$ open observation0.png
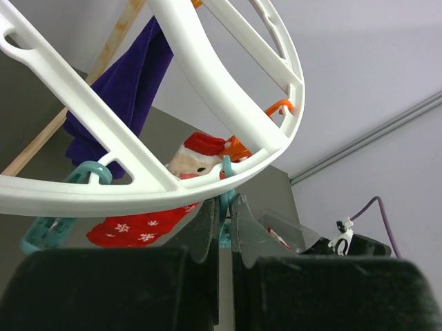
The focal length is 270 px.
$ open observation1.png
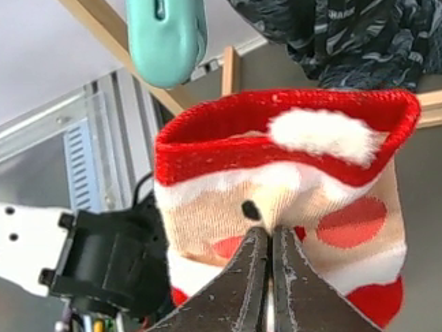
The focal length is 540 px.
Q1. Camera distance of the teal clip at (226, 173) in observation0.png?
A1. 14.0cm

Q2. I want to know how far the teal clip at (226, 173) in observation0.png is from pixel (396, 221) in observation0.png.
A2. 88.8cm

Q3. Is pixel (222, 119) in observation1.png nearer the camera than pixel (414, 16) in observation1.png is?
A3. yes

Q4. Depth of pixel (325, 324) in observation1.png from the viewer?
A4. 8.1cm

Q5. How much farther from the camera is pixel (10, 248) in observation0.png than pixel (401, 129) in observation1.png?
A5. 29.4cm

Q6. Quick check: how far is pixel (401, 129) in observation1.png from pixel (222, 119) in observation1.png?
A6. 4.3cm

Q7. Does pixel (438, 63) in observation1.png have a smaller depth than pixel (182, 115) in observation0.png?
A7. yes

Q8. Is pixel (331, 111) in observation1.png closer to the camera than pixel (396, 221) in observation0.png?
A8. yes

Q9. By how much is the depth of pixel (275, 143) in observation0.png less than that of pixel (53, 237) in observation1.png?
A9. 27.7cm

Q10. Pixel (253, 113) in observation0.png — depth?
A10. 15.8cm

